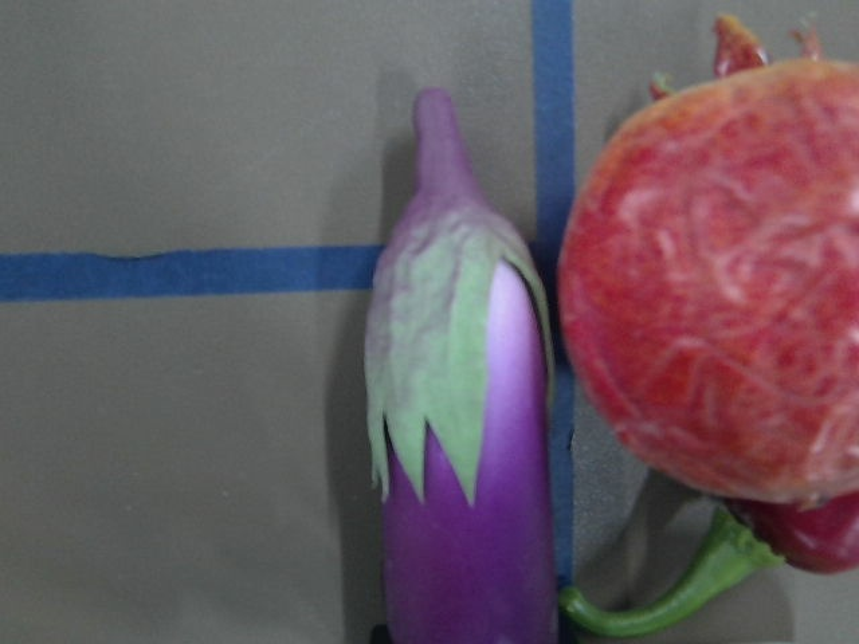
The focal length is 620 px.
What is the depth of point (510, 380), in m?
0.112
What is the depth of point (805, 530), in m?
0.133
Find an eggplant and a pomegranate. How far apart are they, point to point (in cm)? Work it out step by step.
Eggplant: at (458, 348), depth ≈ 11.0 cm
Pomegranate: at (708, 269), depth ≈ 9.4 cm
Difference in the image plane ≈ 3.9 cm
Depth difference = 11.0 − 9.4 = 1.6 cm
Total distance = √(difference in the image plane² + depth difference²) = √(3.9² + 1.6²) = 4.2 cm
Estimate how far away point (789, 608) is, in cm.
17.6
